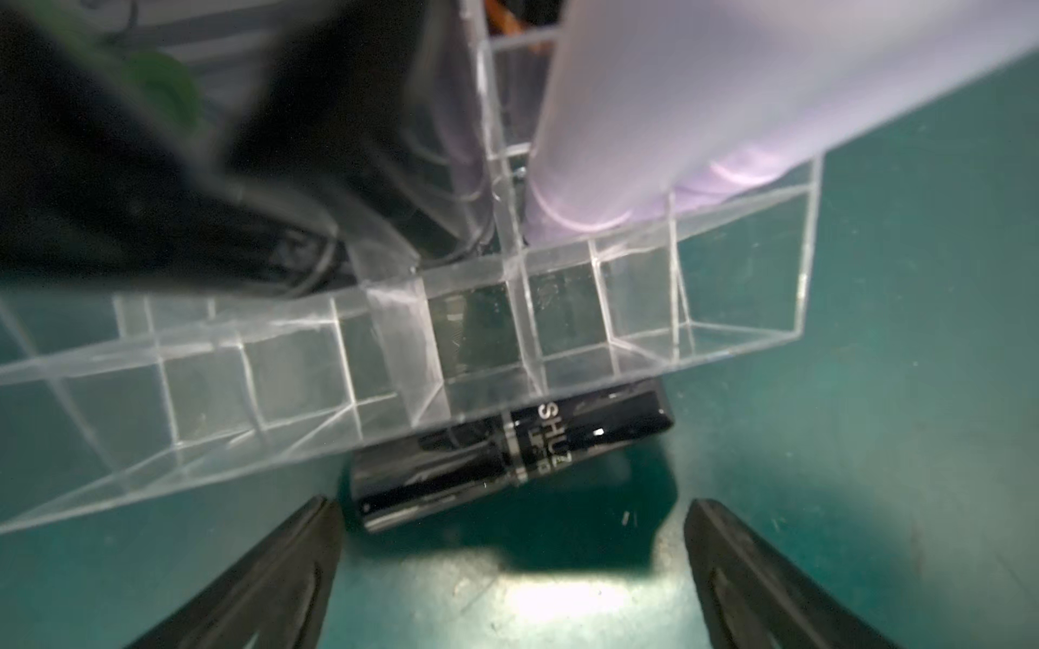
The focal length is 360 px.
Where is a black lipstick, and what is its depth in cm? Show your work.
Position in the image: (506, 449)
Endpoints: (350, 497), (664, 392)
Span in the image = √((664 − 350)² + (497 − 392)²) = 331 px
Physical span ≈ 7.7 cm
Distance from the camera = focal length × physical span ÷ span in the image = 360 × 7.7 ÷ 331 = 8.4 cm
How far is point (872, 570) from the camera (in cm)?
10.6
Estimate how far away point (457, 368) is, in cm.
9.7
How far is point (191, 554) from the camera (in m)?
0.10
